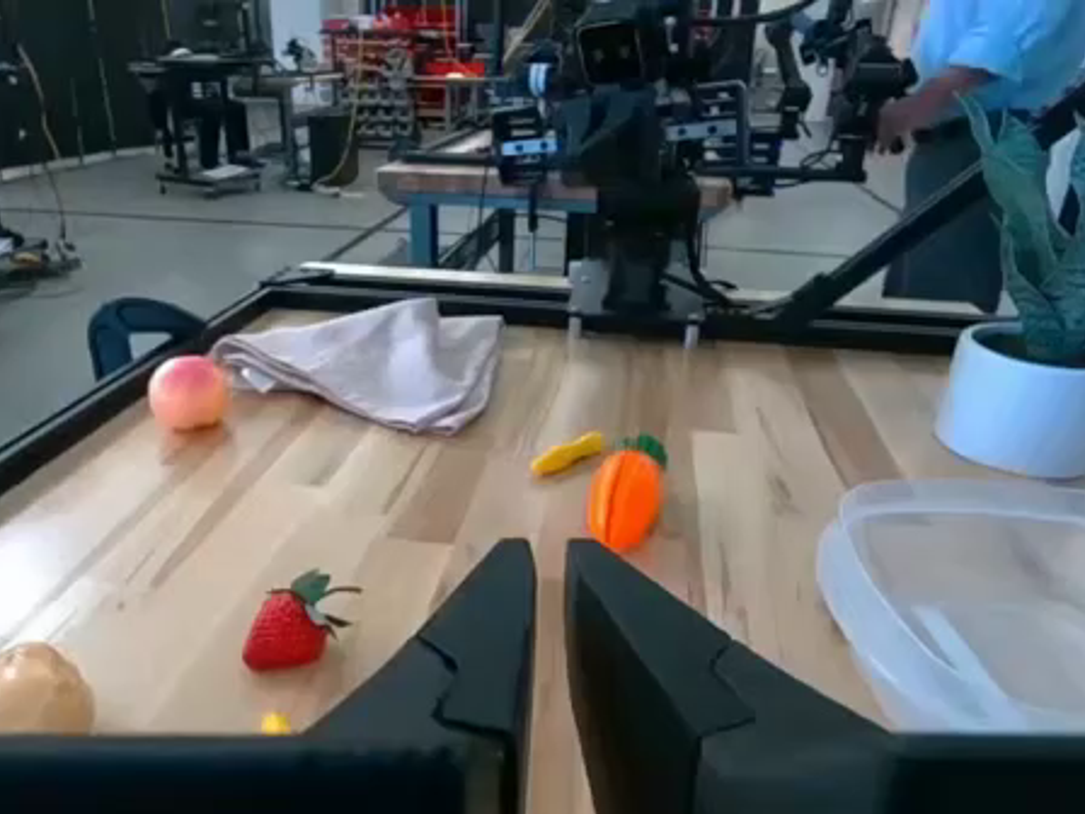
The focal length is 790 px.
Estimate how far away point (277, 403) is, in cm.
57.7
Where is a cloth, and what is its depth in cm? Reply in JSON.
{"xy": [395, 362], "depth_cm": 60.0}
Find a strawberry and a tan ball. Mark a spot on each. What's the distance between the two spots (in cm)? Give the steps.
Strawberry: at (294, 628), depth ~ 32.9 cm
Tan ball: at (30, 691), depth ~ 27.2 cm
Difference across the image ~ 7.9 cm
Depth difference = 32.9 - 27.2 = 5.7 cm
Straight-line distance = sqrt(difference across the image**2 + depth difference**2) = sqrt(7.9**2 + 5.7**2) = 9.7 cm
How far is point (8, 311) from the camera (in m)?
3.56
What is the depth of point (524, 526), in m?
0.43
